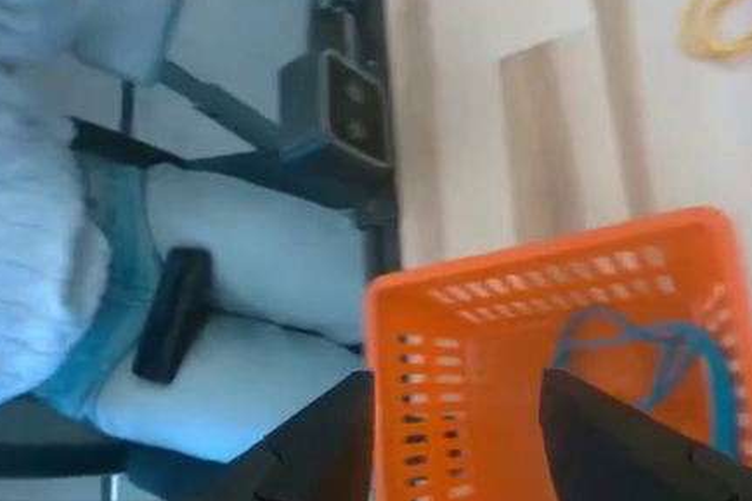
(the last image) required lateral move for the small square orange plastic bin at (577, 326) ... right
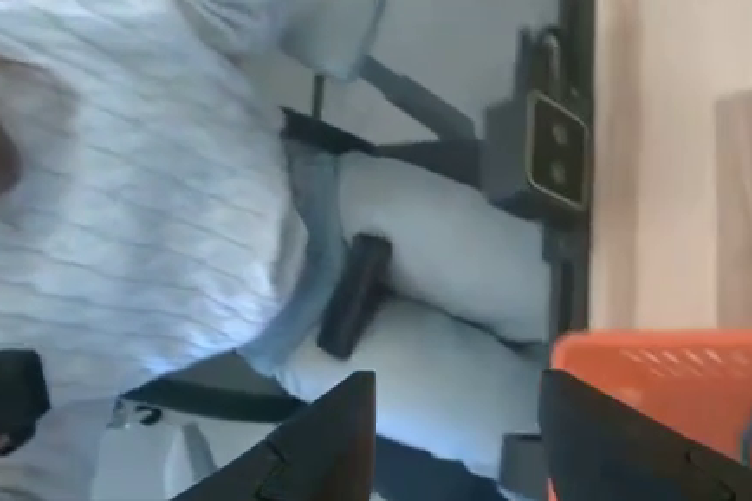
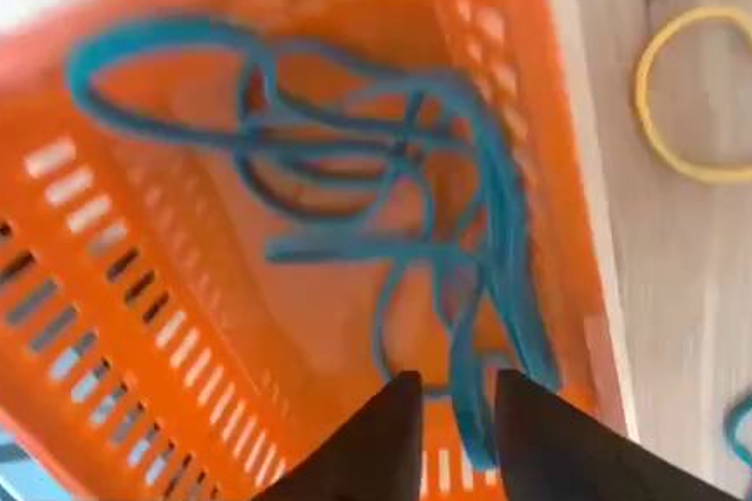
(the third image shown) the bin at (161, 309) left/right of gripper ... left
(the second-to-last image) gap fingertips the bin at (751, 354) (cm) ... 11
